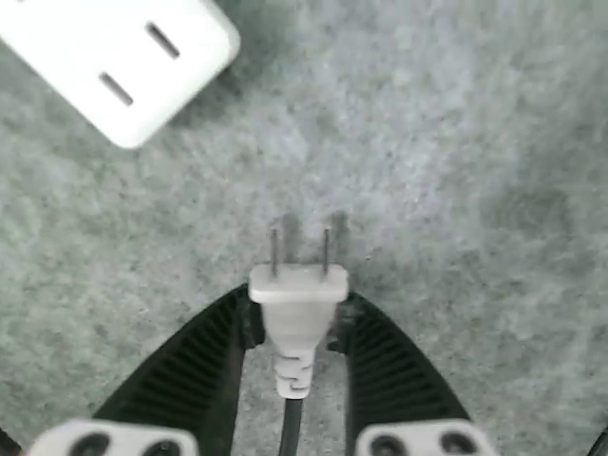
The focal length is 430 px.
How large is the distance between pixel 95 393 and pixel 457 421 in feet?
0.424

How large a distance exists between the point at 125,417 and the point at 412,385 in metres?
0.057

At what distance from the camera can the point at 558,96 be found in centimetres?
11.5

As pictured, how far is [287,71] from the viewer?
0.111 m

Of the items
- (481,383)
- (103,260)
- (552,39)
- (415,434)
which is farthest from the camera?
(481,383)

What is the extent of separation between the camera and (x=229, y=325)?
0.111 m

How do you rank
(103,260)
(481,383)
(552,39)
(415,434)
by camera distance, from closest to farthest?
(415,434) < (552,39) < (103,260) < (481,383)

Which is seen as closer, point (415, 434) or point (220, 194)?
point (415, 434)

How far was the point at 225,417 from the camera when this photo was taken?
0.095m

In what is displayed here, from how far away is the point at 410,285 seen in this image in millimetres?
140

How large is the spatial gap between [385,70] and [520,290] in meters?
0.084

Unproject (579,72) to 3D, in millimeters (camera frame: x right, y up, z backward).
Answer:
(73, 40, -113)

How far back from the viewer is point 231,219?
12.9 centimetres

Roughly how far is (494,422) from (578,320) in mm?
51

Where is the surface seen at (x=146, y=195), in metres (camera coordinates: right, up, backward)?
(-0.044, 0.008, -0.124)

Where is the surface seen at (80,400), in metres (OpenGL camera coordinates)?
(-0.079, -0.063, -0.155)

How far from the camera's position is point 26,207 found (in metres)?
0.121

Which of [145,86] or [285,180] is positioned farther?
[285,180]

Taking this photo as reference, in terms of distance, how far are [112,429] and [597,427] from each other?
183 millimetres

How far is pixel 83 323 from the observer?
0.142m

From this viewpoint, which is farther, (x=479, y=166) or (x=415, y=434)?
(x=479, y=166)

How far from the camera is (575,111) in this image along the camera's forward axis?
11.7cm

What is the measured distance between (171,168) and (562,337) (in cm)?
14.2
